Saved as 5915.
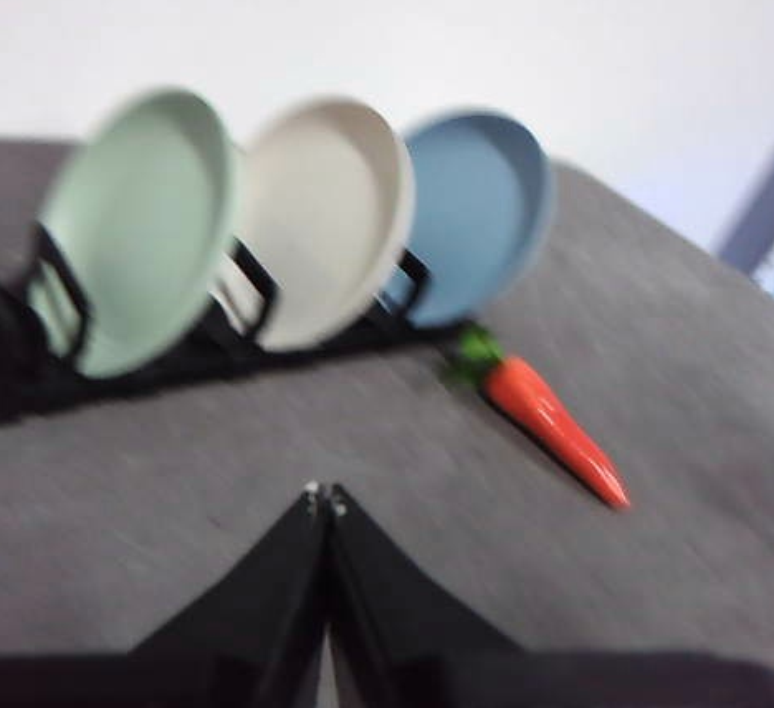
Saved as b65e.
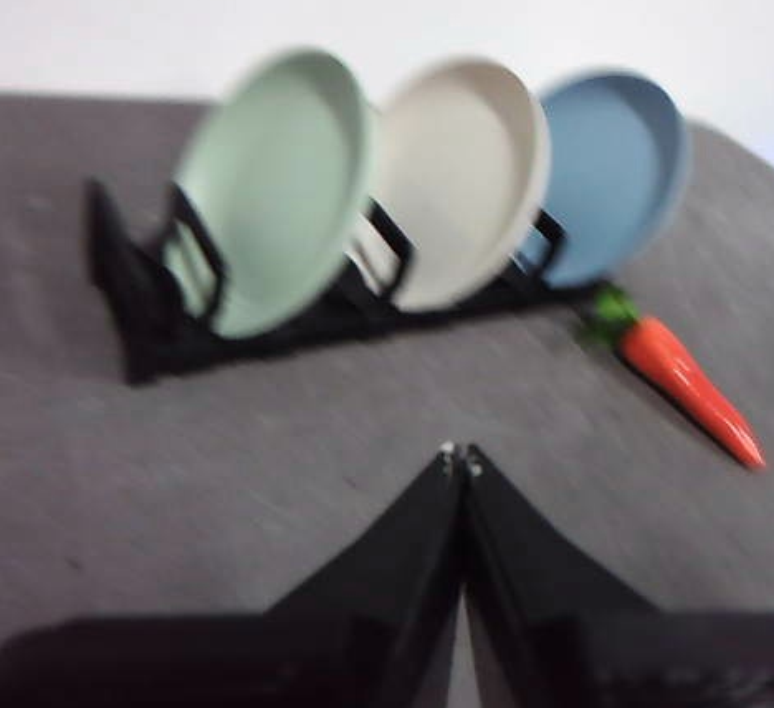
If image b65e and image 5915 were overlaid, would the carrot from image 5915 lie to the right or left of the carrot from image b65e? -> left
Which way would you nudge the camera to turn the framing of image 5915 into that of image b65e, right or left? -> left
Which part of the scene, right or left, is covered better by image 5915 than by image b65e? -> right
